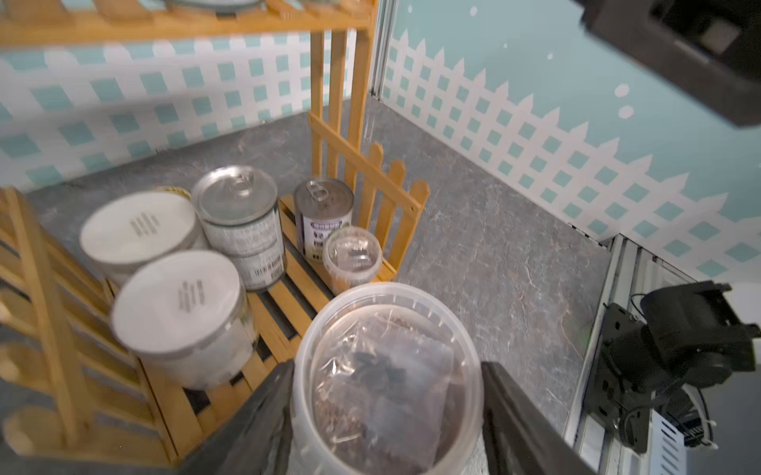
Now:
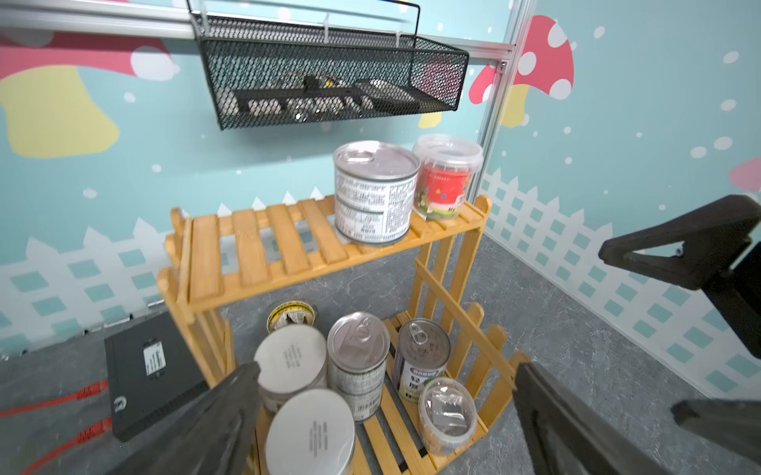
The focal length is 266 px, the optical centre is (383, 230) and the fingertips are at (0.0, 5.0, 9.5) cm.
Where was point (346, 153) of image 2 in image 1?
out of view
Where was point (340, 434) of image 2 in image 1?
[221, 287]
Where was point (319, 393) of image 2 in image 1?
[188, 255]
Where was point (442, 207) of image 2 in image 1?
out of view
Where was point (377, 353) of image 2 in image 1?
[261, 202]
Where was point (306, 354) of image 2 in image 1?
[166, 219]
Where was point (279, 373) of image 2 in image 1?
[124, 243]
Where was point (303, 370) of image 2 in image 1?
[162, 236]
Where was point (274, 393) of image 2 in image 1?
[119, 265]
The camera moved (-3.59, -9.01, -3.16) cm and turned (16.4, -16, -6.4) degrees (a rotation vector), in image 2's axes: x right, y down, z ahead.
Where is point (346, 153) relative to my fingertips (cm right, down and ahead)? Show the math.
In image 1: out of view, so can't triangulate
Depth by eye ≈ 23.2 cm
Right of the camera ≈ -3.3 cm
Down from the camera ≈ -6.3 cm
From the fingertips = (right, down, depth) − fingertips = (-3.3, -6.3, 23.2) − (0.0, 5.0, 9.5) = (-3.3, -11.3, 13.7) cm
Between the fingers? no
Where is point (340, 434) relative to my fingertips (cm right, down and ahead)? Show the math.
In image 1: (221, 287)
Lens distortion: small, but non-square pixels can throw off triangulation
Depth by eye ≈ 25.9 cm
Right of the camera ≈ -4.3 cm
Down from the camera ≈ 18.6 cm
From the fingertips = (right, down, depth) − fingertips = (-4.3, 18.6, 25.9) − (0.0, 5.0, 9.5) = (-4.3, 13.6, 16.4) cm
Between the fingers? no
